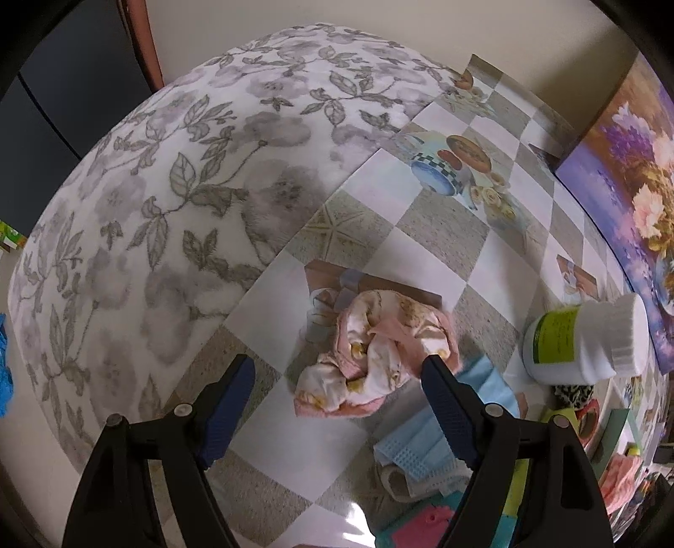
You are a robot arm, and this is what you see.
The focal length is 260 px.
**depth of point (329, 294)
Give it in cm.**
15.9 centimetres

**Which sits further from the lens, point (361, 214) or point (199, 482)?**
point (361, 214)

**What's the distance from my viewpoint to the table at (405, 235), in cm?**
17.4 centimetres

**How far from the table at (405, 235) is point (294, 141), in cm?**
12.0 centimetres

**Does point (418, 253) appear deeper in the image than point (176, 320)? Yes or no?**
yes

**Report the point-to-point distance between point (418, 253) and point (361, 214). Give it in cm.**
4.8 centimetres

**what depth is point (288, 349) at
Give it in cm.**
14.9 centimetres

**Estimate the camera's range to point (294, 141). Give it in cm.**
18.9 centimetres

